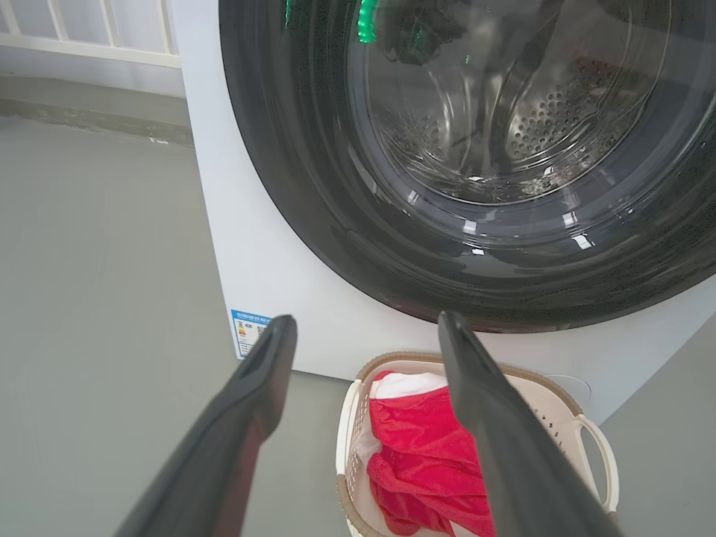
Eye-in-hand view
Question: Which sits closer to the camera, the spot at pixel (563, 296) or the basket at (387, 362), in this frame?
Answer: the spot at pixel (563, 296)

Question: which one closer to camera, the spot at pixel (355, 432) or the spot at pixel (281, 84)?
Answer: the spot at pixel (281, 84)

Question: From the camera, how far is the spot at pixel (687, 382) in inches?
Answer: 25.6 in

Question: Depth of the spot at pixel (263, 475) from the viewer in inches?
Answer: 19.4 in

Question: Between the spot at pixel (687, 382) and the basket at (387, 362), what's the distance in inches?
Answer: 24.5 in

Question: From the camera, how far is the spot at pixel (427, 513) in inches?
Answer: 16.2 in

